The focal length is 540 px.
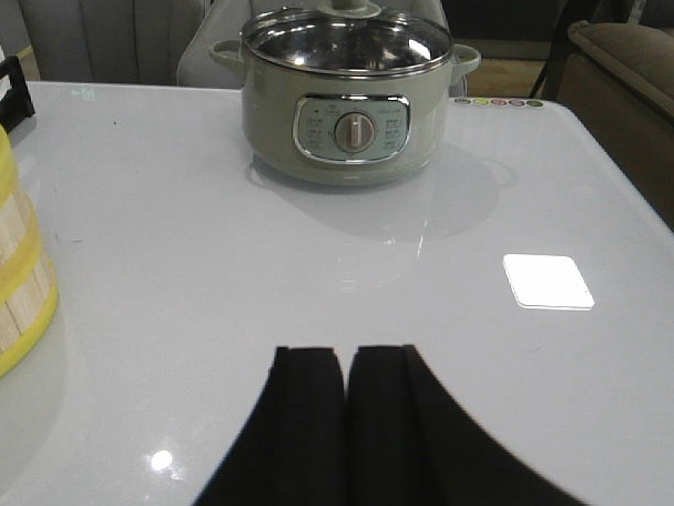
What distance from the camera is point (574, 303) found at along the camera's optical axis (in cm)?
48.7

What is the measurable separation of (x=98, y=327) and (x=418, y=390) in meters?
0.400

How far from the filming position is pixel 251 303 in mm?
468

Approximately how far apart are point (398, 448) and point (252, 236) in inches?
18.44

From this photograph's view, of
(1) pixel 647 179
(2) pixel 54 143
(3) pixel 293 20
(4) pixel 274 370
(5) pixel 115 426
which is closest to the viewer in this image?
(4) pixel 274 370

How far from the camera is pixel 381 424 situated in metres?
0.093

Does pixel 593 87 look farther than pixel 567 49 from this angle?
No

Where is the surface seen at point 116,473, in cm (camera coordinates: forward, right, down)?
(34.5, -13.6, 13.6)

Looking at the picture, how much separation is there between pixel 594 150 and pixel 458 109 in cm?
20.0

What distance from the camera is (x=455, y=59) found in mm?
624

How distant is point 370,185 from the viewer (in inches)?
24.95

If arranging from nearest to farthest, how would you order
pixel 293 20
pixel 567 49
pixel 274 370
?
1. pixel 274 370
2. pixel 293 20
3. pixel 567 49

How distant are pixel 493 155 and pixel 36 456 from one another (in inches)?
23.24

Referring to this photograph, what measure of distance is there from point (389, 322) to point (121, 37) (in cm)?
127.7

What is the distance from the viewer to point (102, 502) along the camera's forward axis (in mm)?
330

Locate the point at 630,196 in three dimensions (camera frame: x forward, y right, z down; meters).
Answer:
(0.640, 0.343, -0.066)

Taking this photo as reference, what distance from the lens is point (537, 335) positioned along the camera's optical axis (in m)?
0.453

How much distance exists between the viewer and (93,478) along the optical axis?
0.341m

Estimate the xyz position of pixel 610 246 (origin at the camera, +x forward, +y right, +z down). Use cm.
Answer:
(55.9, 27.8, -0.6)

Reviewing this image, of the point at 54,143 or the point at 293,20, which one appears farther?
the point at 54,143

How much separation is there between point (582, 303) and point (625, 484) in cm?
17.2

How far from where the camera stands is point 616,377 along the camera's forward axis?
0.422m
